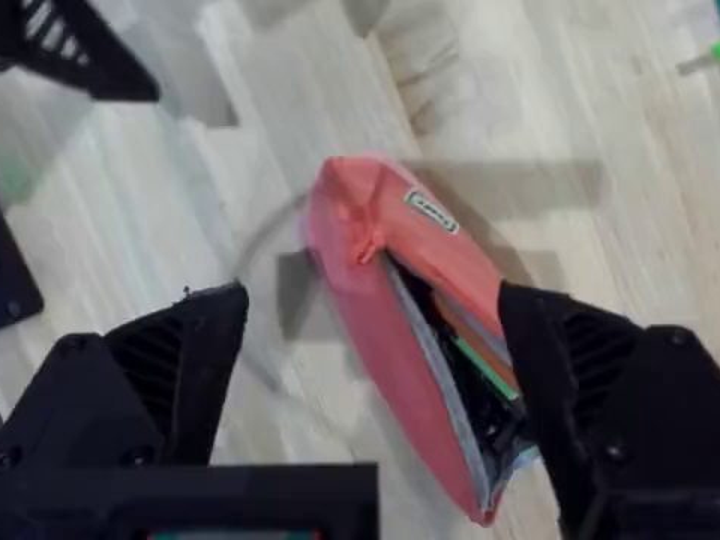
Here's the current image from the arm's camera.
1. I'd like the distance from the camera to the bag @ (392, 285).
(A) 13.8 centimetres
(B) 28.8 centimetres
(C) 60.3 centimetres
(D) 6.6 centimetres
(B) 28.8 centimetres
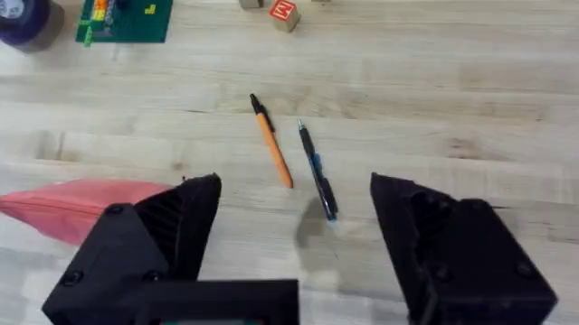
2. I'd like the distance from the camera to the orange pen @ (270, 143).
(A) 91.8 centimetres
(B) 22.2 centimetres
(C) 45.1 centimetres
(C) 45.1 centimetres
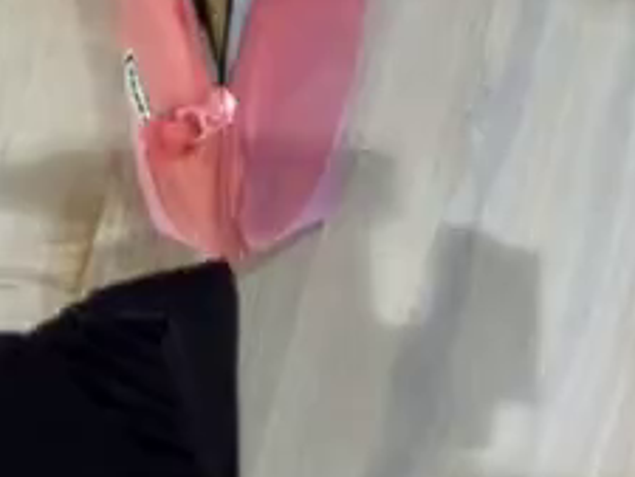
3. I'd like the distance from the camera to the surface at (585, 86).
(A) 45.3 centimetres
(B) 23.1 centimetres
(A) 45.3 centimetres
